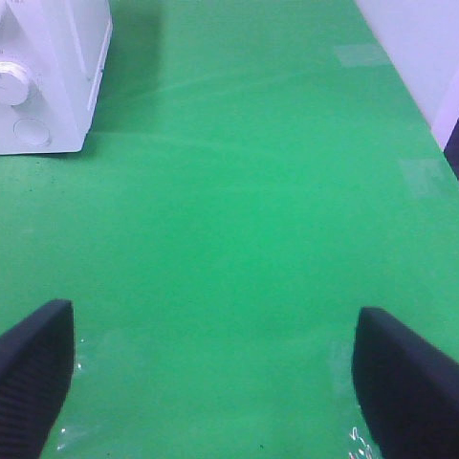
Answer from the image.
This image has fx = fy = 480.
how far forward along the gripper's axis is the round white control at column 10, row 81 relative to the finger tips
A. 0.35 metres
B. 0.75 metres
A. 0.35 metres
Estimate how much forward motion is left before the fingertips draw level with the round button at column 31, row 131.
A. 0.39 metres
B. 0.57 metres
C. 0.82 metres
A. 0.39 metres
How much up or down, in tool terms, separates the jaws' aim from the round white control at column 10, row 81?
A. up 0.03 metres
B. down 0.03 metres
A. up 0.03 metres
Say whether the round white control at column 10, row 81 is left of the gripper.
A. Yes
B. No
A. Yes
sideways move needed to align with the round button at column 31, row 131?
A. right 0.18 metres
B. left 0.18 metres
B. left 0.18 metres
